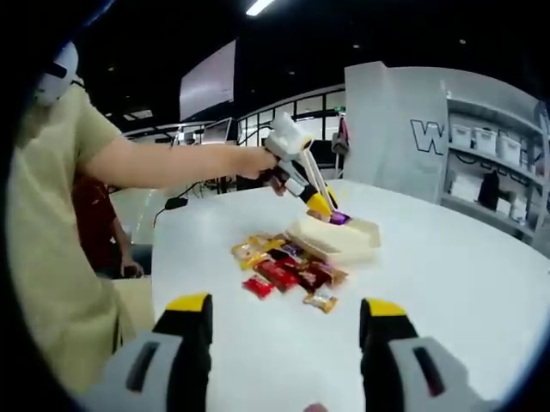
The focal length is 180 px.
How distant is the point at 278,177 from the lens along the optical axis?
0.33m

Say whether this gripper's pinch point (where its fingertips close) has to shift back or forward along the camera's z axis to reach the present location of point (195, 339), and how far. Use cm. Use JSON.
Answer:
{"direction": "back", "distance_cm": 6.7}

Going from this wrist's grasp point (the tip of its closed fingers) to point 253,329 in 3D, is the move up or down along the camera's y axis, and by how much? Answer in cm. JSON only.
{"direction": "down", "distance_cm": 8.1}

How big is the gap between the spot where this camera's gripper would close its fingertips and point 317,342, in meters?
0.10

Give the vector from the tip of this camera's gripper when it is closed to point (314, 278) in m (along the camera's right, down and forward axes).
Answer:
(0.034, 0.039, 0.132)

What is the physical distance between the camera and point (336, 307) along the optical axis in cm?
21.7

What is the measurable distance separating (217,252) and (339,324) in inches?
10.39

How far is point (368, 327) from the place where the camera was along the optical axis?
7.3cm

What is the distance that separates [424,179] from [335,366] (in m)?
2.60

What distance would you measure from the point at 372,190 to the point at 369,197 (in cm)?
19.7

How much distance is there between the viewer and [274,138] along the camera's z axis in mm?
299

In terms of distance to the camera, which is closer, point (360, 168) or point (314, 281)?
point (314, 281)

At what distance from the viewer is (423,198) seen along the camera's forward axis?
6.291ft

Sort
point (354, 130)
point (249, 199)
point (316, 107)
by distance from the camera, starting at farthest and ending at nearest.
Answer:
point (316, 107), point (354, 130), point (249, 199)

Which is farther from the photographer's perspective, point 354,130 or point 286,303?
point 354,130

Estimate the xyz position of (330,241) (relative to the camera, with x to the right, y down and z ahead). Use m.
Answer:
(0.101, 0.056, 0.387)

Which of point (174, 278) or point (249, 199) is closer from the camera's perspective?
point (174, 278)

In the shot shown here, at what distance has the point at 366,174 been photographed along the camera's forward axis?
2.41 metres

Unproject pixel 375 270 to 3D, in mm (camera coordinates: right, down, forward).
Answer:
(167, 100, 290)

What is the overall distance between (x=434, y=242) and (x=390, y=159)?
2.21 m

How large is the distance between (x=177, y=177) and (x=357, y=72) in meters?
3.01

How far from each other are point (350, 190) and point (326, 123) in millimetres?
3097

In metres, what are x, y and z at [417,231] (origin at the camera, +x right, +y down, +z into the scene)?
(0.402, 0.046, 0.439)

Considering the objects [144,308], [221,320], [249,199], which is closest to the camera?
[221,320]

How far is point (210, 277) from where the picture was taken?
271 millimetres

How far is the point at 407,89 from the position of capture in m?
1.59

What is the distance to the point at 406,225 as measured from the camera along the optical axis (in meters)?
0.48
